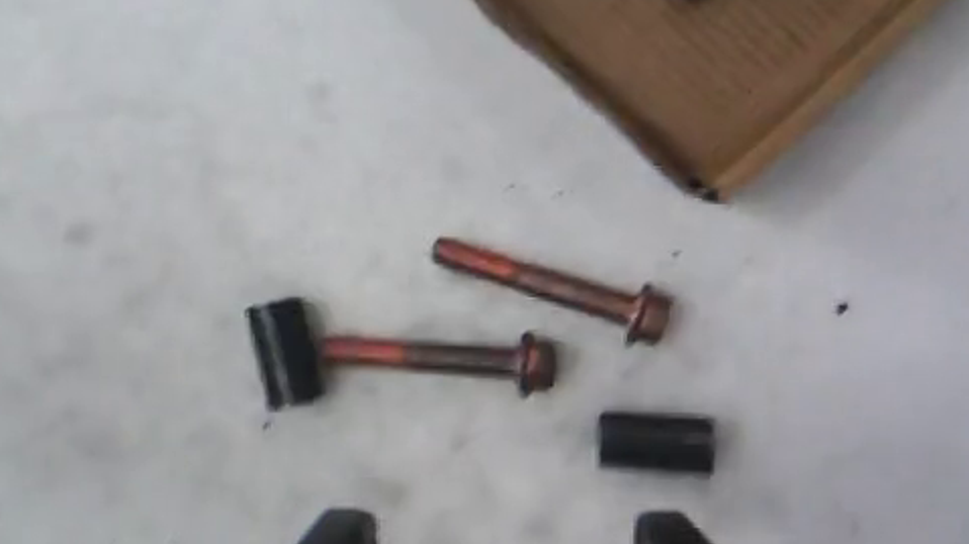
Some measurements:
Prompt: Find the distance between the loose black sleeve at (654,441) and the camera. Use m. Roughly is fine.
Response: 0.29

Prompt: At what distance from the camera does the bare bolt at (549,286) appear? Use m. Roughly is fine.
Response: 0.30

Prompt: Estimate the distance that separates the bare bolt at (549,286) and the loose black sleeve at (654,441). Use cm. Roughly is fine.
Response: 6

